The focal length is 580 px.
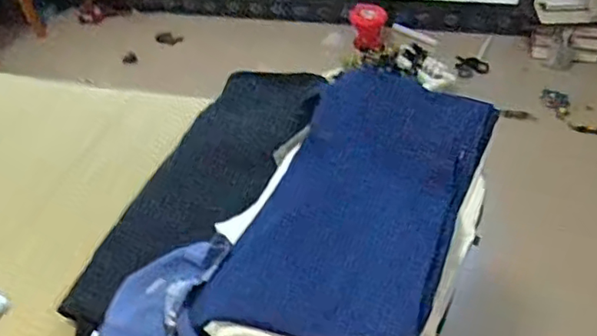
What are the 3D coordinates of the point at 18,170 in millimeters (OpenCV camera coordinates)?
(-603, 5, 1253)

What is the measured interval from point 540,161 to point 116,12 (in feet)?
5.822

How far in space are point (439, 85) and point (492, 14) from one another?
50.6 centimetres

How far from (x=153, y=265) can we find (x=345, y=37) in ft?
5.605

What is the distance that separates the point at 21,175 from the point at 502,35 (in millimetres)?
1618

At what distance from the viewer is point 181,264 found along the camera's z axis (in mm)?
682

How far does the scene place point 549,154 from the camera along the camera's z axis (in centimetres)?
194.7

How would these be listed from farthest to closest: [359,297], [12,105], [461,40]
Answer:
[461,40]
[12,105]
[359,297]

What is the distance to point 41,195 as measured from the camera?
49.90 inches

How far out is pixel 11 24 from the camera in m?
2.301

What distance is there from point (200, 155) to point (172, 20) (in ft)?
4.932

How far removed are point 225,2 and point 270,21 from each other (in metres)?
0.234

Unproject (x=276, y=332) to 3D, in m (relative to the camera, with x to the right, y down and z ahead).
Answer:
(-0.021, 0.163, 0.572)

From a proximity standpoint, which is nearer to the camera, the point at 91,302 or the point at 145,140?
the point at 91,302

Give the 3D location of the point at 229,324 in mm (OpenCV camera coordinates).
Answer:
(-70, 158, 586)

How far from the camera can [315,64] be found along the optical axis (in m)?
2.285

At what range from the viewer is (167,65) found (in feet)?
7.595

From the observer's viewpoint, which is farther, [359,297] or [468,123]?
[468,123]

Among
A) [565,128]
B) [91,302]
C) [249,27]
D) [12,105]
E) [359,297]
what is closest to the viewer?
[359,297]

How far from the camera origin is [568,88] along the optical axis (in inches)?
77.01

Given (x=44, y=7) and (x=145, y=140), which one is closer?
(x=145, y=140)

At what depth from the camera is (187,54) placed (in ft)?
7.551

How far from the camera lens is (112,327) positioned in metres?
0.642
